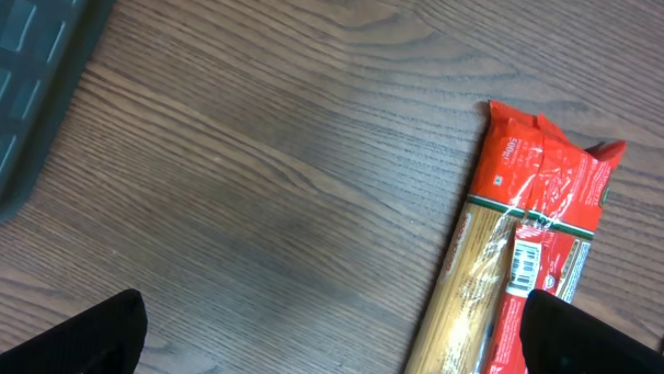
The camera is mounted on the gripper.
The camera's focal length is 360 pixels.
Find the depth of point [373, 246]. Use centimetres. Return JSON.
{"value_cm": 25.5}
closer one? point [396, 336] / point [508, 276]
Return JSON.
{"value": "point [508, 276]"}
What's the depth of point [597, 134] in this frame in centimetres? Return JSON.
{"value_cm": 25.1}
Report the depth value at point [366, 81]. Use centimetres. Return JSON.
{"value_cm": 24.9}
